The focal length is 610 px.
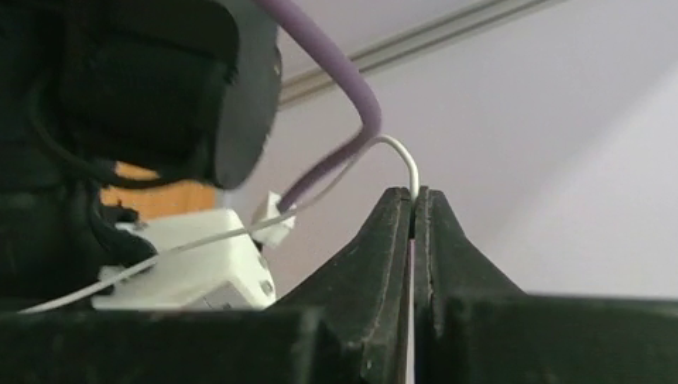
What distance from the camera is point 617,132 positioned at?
2.065 feet

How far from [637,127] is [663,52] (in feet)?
0.338

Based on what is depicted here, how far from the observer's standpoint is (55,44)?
20.9cm

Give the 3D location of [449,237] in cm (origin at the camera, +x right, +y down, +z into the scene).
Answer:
(2.0, 0.8, 10.7)

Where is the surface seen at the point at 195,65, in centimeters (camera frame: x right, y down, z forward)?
(-4.4, -3.9, 18.9)

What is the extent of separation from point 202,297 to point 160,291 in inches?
0.63

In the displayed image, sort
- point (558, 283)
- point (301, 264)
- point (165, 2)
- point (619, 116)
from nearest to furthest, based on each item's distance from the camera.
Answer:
point (165, 2) < point (558, 283) < point (619, 116) < point (301, 264)

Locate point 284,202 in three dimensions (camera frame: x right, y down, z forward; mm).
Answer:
(-25, 4, 292)

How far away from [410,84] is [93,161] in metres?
0.655

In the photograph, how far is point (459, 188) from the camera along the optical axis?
702 mm

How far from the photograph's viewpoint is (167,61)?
190 mm

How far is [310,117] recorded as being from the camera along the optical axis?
0.897 metres

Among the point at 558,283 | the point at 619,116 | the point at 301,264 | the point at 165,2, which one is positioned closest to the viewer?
the point at 165,2

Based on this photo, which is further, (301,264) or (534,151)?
(301,264)

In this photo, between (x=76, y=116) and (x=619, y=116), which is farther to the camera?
(x=619, y=116)

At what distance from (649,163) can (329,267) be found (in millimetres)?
594

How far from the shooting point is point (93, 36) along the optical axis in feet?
0.627

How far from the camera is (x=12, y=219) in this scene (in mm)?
231

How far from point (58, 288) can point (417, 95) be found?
24.70 inches

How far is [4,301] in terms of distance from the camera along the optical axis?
0.235 m

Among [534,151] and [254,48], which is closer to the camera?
[254,48]

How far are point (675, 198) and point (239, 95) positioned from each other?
521 millimetres

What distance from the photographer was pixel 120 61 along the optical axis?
7.57 inches
